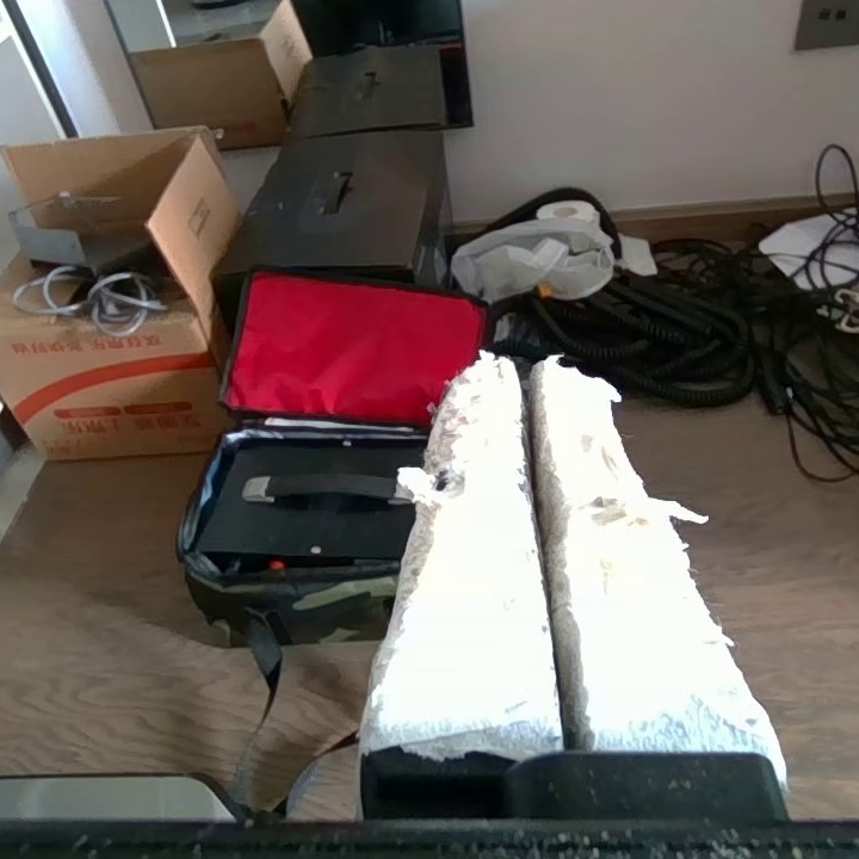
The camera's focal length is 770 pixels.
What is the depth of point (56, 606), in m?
0.922
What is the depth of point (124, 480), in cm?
105.7
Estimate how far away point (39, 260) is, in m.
0.991
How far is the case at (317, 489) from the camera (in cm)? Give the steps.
Physical size ≈ 42.0 cm
Edges: (277, 641), (373, 280)
Size in the image = √((373 - 277)² + (641 - 280)²) = 374 px
Distance from the camera = focal length × physical size / size in the image = 770 × 42.0 / 374 = 86.5 cm
